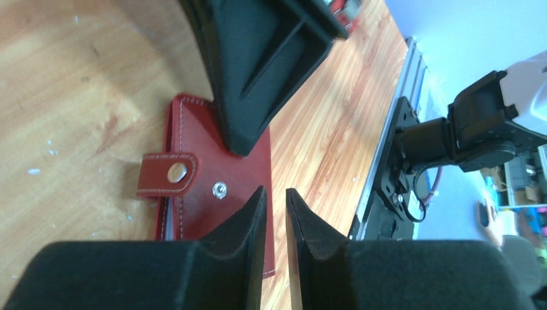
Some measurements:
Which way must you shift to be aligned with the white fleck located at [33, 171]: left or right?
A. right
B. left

B

